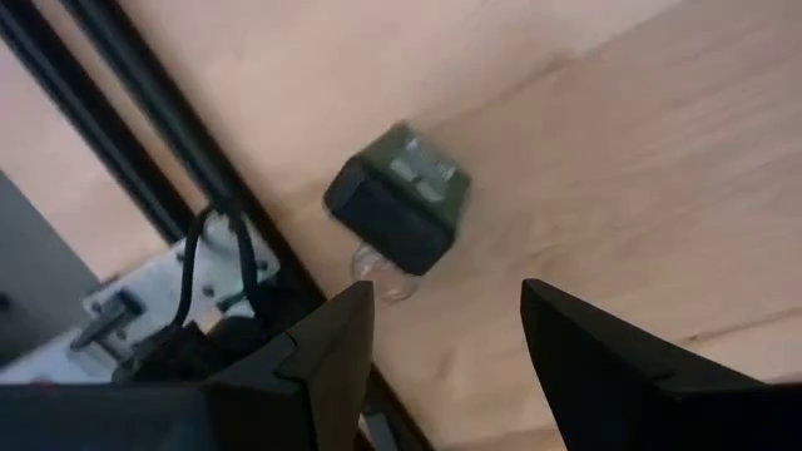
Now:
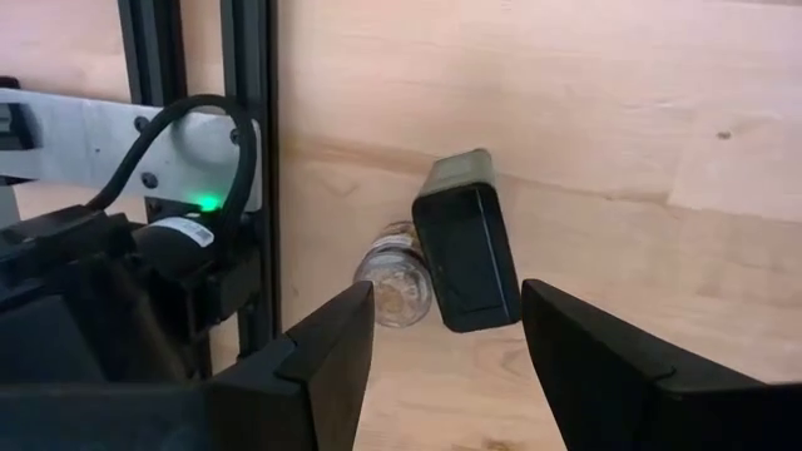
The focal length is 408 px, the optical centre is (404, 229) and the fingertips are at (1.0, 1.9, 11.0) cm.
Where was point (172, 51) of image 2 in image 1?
[171, 198]
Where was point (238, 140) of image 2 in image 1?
[233, 229]
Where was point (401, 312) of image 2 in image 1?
[402, 285]
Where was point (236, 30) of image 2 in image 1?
[189, 159]
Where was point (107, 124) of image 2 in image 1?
[166, 270]
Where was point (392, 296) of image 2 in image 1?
[390, 278]
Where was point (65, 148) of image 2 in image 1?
[157, 302]
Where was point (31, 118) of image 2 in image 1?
[131, 294]
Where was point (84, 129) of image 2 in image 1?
[158, 283]
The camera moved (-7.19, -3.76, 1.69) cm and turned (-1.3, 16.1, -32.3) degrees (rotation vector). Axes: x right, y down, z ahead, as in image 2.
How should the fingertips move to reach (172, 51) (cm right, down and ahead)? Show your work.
Match in image 1: (171, 198)
Lens distortion: small
With the camera's turn undone = (171, 198) rotated by (1.3, -16.1, 32.3) degrees = (64, -3)
Disparity in x = 64 − 172 = -108 px
Pixels from centre = 64 − 404 = -340 px
Depth = (focal length × move right − pixels from centre × move ahead) / disparity = (408 × (-7.19) − (-340) × 1.69) / (-108) = (-2933.52 − (-574.6)) / (-108) = -2358.92 / (-108) = 21.8 cm
Right of the camera ≈ -12.6 cm
Down from the camera ≈ -9.7 cm
From the fingertips = (right, down, depth) − fingertips = (-12.6, -9.7, 21.8) − (1.0, 1.9, 11.0) = (-13.6, -11.6, 10.8) cm
If I closed now, would that point be between the fingertips? no
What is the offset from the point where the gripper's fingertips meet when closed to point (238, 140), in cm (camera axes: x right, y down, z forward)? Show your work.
Match in image 1: (233, 229)
Lens distortion: small
With the camera's turn undone = (233, 229) rotated by (1.3, -16.1, 32.3) degrees = (118, 76)
Disparity in x = 118 − 238 = -120 px
Pixels from centre = 118 − 404 = -286 px
Depth = (focal length × move right − pixels from centre × move ahead) / disparity = (408 × (-7.19) − (-286) × 1.69) / (-120) = (-2933.52 − (-483.34)) / (-120) = -2450.18 / (-120) = 20.4 cm
Right of the camera = (x − centre x) × depth / focal length = (238 − 404) × 20.4 / 408 = -8.3 cm
Down from the camera = (y − centre y) × depth / focal length = (140 − 229) × 20.4 / 408 = -4.5 cm
From the fingertips = (right, down, depth) − fingertips = (-8.3, -4.5, 20.4) − (1.0, 1.9, 11.0) = (-9.3, -6.4, 9.4) cm
If I closed now, would that point be between the fingertips? no
